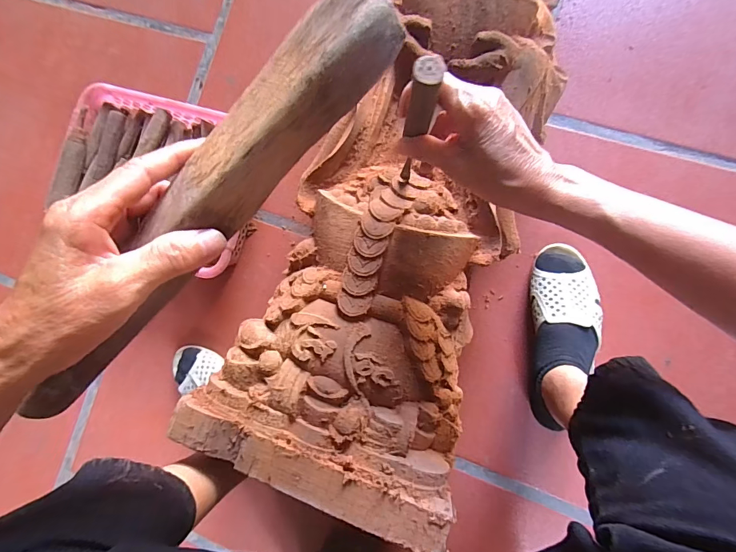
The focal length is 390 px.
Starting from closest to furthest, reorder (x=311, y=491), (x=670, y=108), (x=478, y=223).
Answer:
(x=311, y=491), (x=478, y=223), (x=670, y=108)

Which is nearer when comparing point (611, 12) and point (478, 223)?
point (478, 223)

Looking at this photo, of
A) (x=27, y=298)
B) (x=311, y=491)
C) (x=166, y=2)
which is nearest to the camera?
(x=27, y=298)

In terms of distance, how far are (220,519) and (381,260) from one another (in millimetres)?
534

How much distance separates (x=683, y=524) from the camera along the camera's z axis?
0.585 ft

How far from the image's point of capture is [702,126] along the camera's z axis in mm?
544

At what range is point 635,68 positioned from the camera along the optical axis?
56.1cm

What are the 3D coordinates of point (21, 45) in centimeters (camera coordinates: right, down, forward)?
(-64.8, -43.1, 73.0)

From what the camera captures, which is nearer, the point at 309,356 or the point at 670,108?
the point at 309,356

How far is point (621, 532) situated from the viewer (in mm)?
198

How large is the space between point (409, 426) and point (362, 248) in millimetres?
182

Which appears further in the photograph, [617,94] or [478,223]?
[617,94]

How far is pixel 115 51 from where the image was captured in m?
0.704

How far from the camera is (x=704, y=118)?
0.544 meters

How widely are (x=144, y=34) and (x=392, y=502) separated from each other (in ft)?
2.732

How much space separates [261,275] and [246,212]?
0.414 meters

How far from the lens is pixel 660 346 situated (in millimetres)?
527

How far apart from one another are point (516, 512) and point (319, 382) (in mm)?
363

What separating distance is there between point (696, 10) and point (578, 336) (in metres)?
0.497

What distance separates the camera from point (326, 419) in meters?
0.386

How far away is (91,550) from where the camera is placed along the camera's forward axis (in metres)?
0.261

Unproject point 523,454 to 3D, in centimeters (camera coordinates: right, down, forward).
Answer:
(22.1, 25.3, 55.4)

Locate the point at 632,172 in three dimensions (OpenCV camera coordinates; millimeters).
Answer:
(375, -146, 552)
